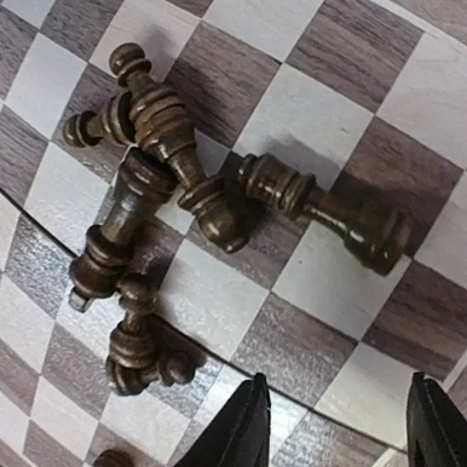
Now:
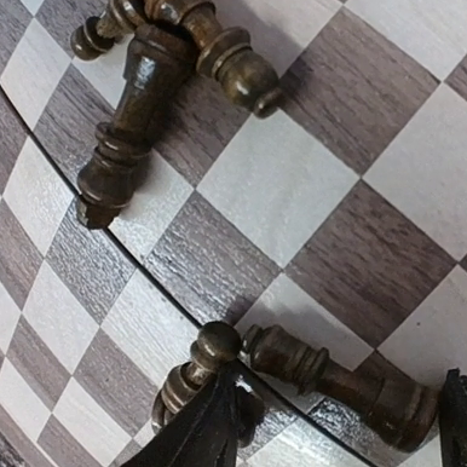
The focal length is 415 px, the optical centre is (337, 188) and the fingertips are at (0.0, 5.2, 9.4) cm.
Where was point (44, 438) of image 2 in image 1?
[27, 447]
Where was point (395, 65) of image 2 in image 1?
[244, 58]
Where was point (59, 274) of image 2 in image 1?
[17, 283]
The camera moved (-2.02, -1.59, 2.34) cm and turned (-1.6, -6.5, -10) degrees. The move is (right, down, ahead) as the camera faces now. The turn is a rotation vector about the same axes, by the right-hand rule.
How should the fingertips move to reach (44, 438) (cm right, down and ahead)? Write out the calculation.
Match in image 1: (27, 447)
Lens distortion: too large to triangulate
Depth by eye ≈ 12.3 cm
Right of the camera ≈ -12.4 cm
Down from the camera ≈ 10.6 cm
Offset = (right, down, depth) − fingertips = (-12.4, 10.6, 12.3) − (0.0, 5.2, 9.4) = (-12.4, 5.4, 2.9) cm
Between the fingers? no
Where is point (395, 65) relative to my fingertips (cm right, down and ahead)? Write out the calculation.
Match in image 1: (244, 58)
Lens distortion: small
Without the rotation = (244, 58) rotated by (1.6, 6.5, 10) degrees = (316, 37)
Disparity in x = 316 − 395 = -79 px
Pixels from centre = 316 − 337 = -21 px
Depth = (focal length × move right − pixels from centre × move ahead) / disparity = (415 × (-2.02) − (-21) × 2.34) / (-79) = (-838.3 − (-49.14)) / (-79) = -789.16 / (-79) = 10.0 cm
Right of the camera = (x − centre x) × depth / focal length = (395 − 337) × 10.0 / 415 = 1.4 cm
Down from the camera = (y − centre y) × depth / focal length = (65 − 188) × 10.0 / 415 = -3.0 cm
Offset = (right, down, depth) − fingertips = (1.4, -3.0, 10.0) − (0.0, 5.2, 9.4) = (1.4, -8.2, 0.6) cm
Between the fingers? no
